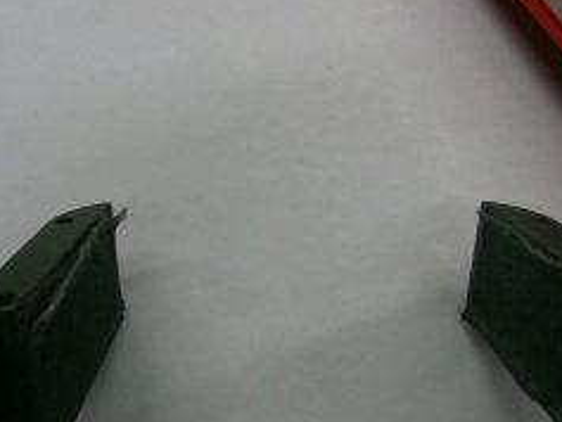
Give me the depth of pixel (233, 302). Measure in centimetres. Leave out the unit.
10.6
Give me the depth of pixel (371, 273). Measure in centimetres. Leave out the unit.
11.1
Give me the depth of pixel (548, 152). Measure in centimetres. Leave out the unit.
13.0
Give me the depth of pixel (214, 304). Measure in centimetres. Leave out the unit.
10.6
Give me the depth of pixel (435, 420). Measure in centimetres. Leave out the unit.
9.8
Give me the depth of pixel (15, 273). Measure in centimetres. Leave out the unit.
6.5
